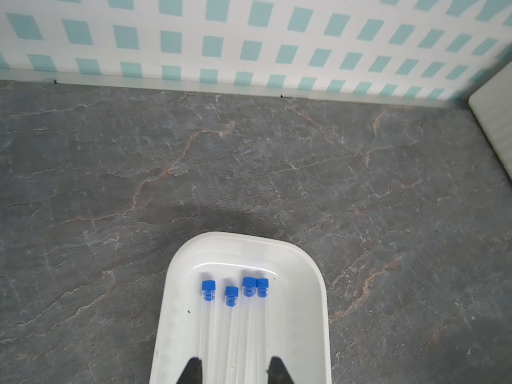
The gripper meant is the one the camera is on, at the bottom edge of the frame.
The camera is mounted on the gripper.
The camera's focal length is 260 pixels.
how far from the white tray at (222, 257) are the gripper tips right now about 0.208 metres
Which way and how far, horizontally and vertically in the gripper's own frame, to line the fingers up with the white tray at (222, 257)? left by 0.011 metres and down by 0.079 metres
